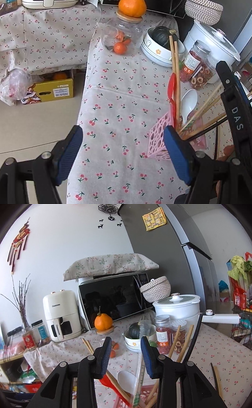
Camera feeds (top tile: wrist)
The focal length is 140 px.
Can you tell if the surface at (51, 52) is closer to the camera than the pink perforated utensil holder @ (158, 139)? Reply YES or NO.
NO
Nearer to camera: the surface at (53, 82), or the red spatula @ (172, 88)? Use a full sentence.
Of the two, the surface at (53, 82) and the red spatula @ (172, 88), the one nearest the camera is the red spatula @ (172, 88).
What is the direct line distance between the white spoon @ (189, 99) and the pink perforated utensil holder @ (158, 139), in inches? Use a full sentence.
A string stretched from the white spoon @ (189, 99) to the pink perforated utensil holder @ (158, 139) would measure 3.6 in.
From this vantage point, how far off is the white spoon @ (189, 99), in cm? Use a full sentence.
Measured from the camera, the white spoon @ (189, 99) is 21.3 cm away.
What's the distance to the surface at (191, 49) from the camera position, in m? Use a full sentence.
From where the picture was taken, the surface at (191, 49) is about 0.369 m away.
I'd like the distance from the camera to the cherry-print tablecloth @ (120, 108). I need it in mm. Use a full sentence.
The distance from the camera to the cherry-print tablecloth @ (120, 108) is 309 mm.
